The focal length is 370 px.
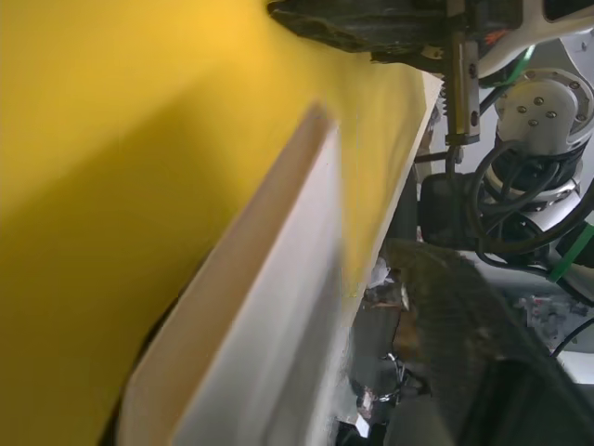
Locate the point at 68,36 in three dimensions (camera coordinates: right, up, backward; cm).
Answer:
(-4.1, 3.4, -6.4)

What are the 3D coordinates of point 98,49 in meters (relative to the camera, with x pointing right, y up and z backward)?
(-0.038, 0.034, -0.069)

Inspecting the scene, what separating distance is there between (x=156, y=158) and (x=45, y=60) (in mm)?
27

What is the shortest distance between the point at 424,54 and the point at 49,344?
17.1 centimetres

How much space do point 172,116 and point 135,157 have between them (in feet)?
0.046

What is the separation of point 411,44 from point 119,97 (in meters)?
0.118

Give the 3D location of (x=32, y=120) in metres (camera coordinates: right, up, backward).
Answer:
(-0.044, 0.018, -0.060)

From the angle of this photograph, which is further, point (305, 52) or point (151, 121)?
point (305, 52)

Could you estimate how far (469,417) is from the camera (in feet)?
0.200

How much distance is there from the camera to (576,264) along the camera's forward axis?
1.038 feet

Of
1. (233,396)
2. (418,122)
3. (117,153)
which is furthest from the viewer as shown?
(418,122)

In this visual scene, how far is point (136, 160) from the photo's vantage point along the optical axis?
0.078 metres

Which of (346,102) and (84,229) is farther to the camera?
(346,102)

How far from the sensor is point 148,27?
7.9cm

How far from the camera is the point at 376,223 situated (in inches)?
8.71

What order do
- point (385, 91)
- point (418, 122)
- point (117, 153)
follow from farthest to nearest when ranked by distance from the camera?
point (418, 122)
point (385, 91)
point (117, 153)

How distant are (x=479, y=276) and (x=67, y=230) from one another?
0.077 meters

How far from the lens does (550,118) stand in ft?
0.771

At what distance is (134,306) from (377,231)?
169mm

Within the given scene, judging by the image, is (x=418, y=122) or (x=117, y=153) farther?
(x=418, y=122)

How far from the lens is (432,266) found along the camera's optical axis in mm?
78

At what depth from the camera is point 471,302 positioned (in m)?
0.065

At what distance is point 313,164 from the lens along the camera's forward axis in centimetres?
6.3
